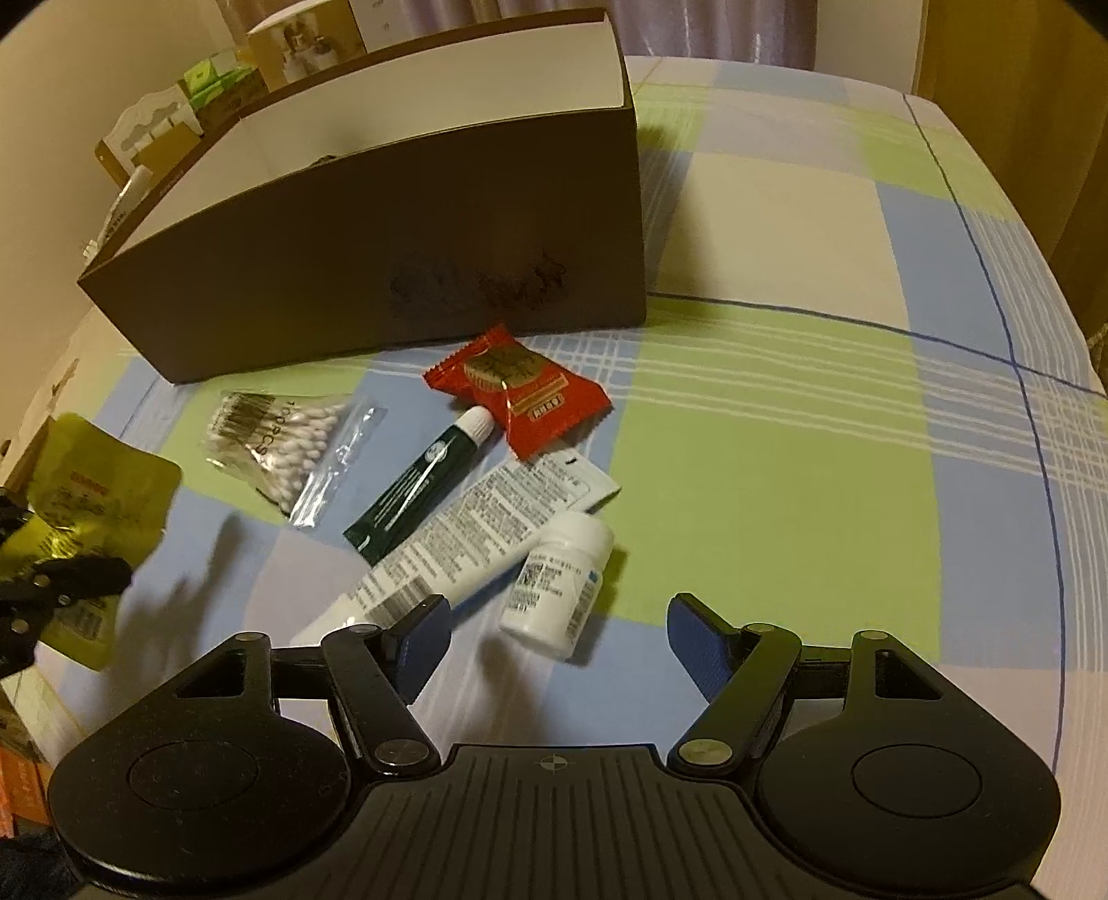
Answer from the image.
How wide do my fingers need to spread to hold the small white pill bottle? About 2.6 cm, judging by the image.
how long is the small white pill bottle It's 4.9 cm long.
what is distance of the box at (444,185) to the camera Somewhere near 18.1 cm.
